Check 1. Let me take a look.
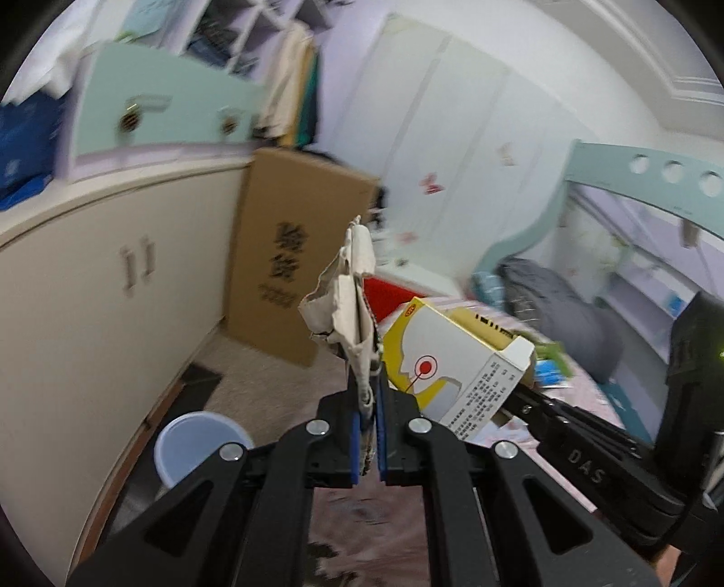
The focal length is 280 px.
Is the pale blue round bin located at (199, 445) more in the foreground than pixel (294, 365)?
yes
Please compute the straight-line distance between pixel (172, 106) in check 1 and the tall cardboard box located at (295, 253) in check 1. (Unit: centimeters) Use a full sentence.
A straight line from pixel (172, 106) in check 1 to the tall cardboard box located at (295, 253) in check 1 would be 64 cm long.
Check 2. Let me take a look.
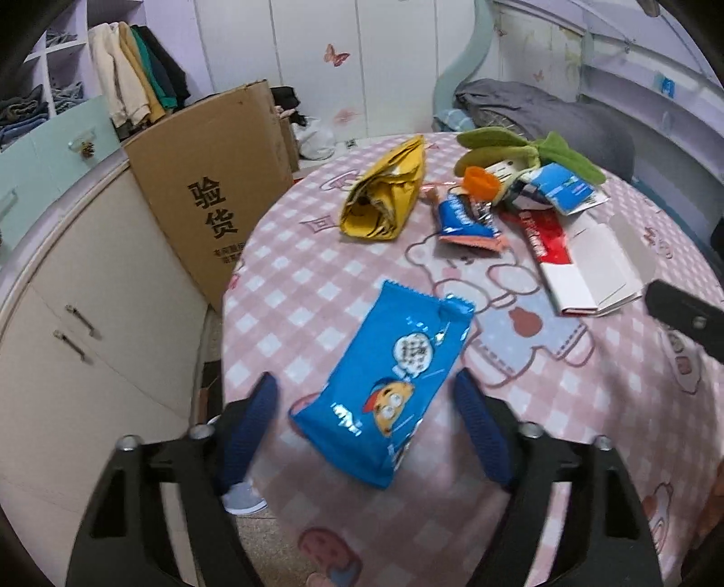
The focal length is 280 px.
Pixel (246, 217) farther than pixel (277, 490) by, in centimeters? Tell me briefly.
The range offset of pixel (246, 217) beyond pixel (277, 490) is 69 cm.
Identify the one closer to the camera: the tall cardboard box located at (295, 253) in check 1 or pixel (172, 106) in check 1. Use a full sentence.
Measured from the camera, the closer of the tall cardboard box located at (295, 253) in check 1 and pixel (172, 106) in check 1 is pixel (172, 106) in check 1.
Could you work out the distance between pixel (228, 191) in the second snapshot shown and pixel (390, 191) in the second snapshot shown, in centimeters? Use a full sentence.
Between pixel (228, 191) in the second snapshot shown and pixel (390, 191) in the second snapshot shown, the distance is 73 cm.
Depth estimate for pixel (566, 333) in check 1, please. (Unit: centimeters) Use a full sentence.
In camera coordinates, pixel (566, 333) in check 1 has a depth of 106 cm.
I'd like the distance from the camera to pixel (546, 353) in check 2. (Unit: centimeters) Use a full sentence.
The camera is separated from pixel (546, 353) in check 2 by 12 cm.
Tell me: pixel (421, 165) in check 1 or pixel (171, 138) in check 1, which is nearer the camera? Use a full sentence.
Comparing how far pixel (421, 165) in check 1 and pixel (171, 138) in check 1 are from the camera, the nearer is pixel (171, 138) in check 1.
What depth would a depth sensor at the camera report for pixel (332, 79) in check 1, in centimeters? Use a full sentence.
In camera coordinates, pixel (332, 79) in check 1 has a depth of 110 cm.
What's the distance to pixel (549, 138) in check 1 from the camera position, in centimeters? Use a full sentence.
The camera sees pixel (549, 138) in check 1 at a depth of 120 cm.
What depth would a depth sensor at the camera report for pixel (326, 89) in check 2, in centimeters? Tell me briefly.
Pixel (326, 89) in check 2 is at a depth of 106 cm.
